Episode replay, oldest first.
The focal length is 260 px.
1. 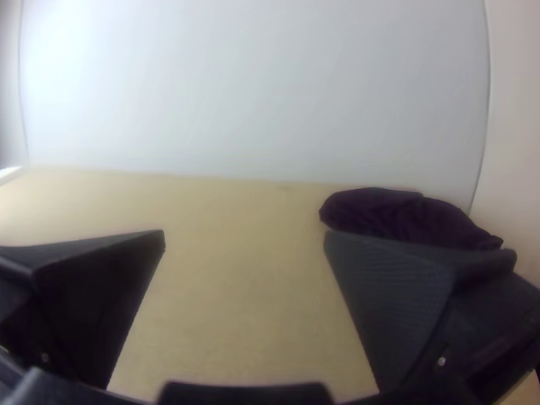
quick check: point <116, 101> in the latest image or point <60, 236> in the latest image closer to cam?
point <60, 236> in the latest image
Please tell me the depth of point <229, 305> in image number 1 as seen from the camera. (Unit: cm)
25.6
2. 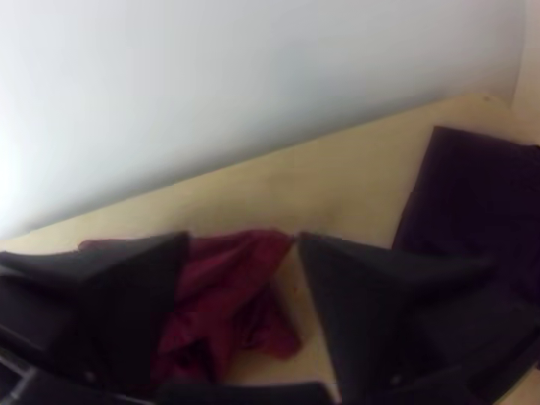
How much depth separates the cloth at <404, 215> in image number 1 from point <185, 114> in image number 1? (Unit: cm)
33.3
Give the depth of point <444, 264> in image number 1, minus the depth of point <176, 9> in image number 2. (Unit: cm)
-17.8
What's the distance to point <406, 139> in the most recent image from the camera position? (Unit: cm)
23.6
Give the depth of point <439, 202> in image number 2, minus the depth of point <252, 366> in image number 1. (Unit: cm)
-3.0
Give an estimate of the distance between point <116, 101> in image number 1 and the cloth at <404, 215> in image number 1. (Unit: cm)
83.0
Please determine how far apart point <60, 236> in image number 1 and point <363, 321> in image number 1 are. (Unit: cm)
46.1
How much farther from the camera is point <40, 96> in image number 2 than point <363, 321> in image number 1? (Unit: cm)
18.8
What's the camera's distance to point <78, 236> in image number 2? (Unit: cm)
30.7
